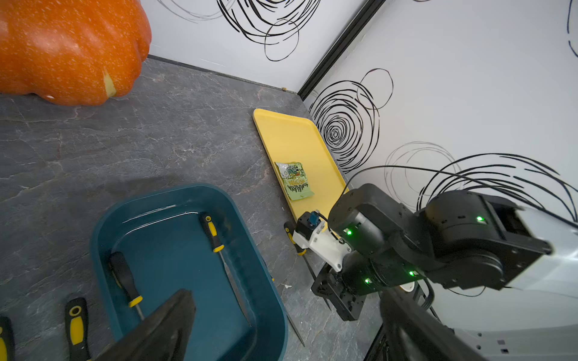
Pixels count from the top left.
The distance from the fingertips to the pumpkin is 13.3 in.
